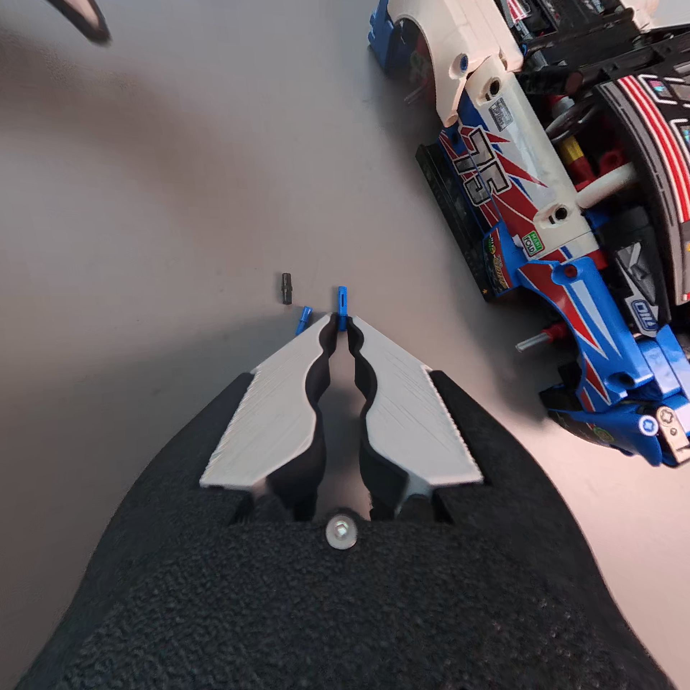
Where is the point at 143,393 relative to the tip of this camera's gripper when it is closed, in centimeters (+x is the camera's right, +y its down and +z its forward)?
(-10.0, 3.9, -0.9)

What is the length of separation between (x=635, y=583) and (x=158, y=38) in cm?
39.6

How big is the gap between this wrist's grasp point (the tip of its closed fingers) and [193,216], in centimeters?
10.0

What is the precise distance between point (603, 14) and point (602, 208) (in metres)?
0.096

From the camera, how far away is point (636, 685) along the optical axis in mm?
39

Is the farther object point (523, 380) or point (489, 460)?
point (523, 380)

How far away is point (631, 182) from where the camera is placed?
0.347ft

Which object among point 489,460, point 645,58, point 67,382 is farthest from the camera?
point 67,382

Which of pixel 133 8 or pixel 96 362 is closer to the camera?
pixel 96 362

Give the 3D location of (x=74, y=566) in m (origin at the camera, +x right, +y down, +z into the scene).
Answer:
(-0.123, 0.100, 0.131)

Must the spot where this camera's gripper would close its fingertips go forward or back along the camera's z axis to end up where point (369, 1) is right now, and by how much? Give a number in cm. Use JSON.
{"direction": "forward", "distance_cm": 3.1}

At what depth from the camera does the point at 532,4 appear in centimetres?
12.8

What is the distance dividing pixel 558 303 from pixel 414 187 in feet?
0.330

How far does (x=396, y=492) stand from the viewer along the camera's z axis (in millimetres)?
70

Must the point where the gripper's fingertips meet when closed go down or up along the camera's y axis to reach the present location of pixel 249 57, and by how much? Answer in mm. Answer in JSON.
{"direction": "up", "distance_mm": 157}

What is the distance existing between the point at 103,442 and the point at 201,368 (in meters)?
0.056

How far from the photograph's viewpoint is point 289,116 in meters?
0.170

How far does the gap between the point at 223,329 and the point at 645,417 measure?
185 millimetres

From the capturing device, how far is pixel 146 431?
14.1cm

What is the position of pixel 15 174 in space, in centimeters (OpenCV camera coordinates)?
(-17.6, -9.1, 15.4)

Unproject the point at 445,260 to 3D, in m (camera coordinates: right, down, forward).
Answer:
(0.057, -0.048, 0.164)

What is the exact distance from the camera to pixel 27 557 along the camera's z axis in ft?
0.428

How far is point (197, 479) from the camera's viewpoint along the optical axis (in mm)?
64

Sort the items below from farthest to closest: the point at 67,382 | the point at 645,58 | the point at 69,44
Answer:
1. the point at 69,44
2. the point at 67,382
3. the point at 645,58

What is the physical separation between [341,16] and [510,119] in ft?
0.463

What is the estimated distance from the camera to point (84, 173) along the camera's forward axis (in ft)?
0.515

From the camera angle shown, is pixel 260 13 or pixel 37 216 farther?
pixel 260 13
